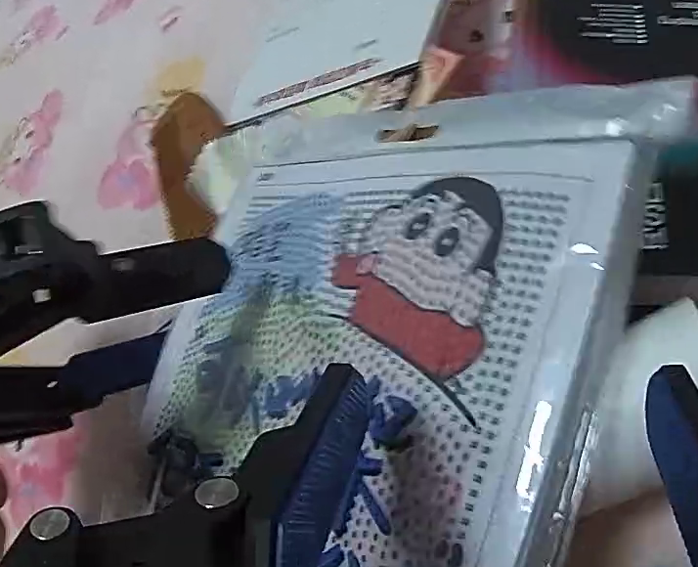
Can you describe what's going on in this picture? Black and dark blue gripper parts reach in around a clear plastic package showing a cartoon character on a dotted background. Other printed items lie behind it, and a pale surface with a pink pattern shows at the left. The image is somewhat blurry.
From where the camera sits, does the point seen at (670, 60) lie nearer than the point at (58, 469)? Format: JSON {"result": true}
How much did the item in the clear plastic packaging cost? I can't tell its price from the photo.
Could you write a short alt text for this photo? A gripper beside a plastic-wrapped package with a cartoon character in a red top.
Which object, the point at (662, 274) or the point at (272, 227), has more distance to the camera? Format: JSON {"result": "point at (272, 227)"}
What distance is the point at (336, 437) from the camera at, in mm? Format: JSON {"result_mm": 105}
distance the point seen at (670, 60) and the point at (272, 227)
(Unit: mm) Format: JSON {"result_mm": 152}
